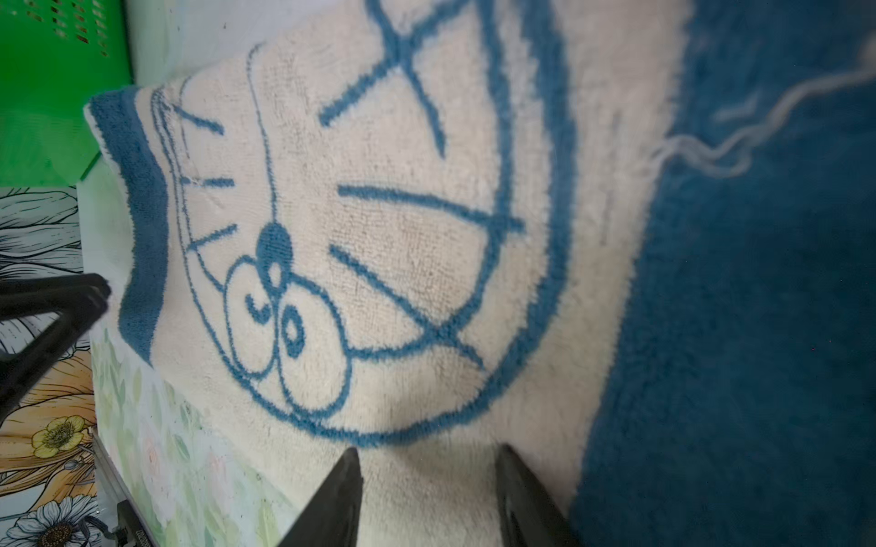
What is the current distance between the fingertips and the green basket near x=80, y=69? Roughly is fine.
I'd put it at 15 inches.
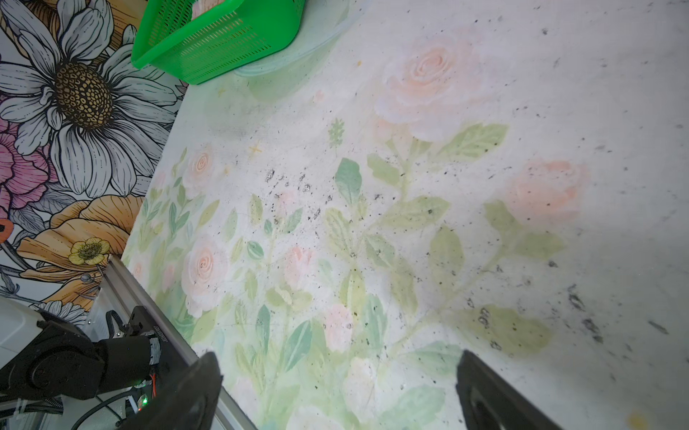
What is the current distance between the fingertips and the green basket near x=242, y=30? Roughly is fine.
I'd put it at 16 inches.
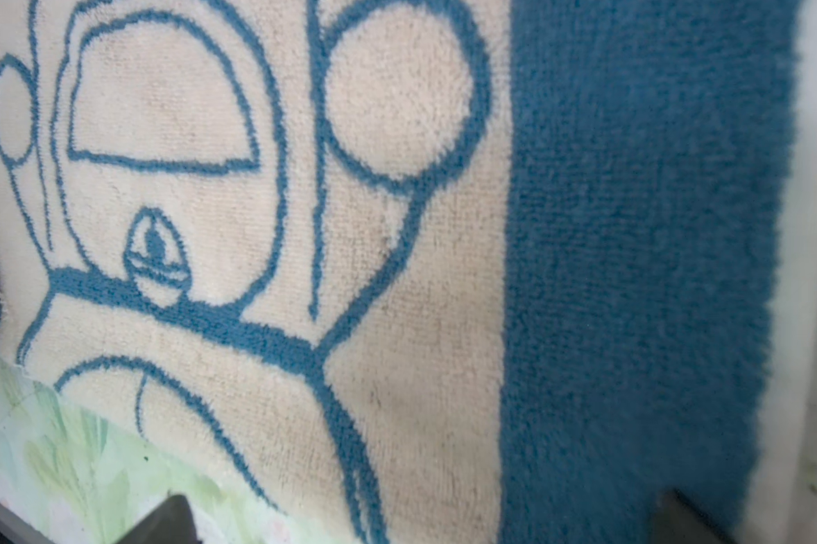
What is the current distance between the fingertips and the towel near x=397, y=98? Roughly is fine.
I'd put it at 3 inches.
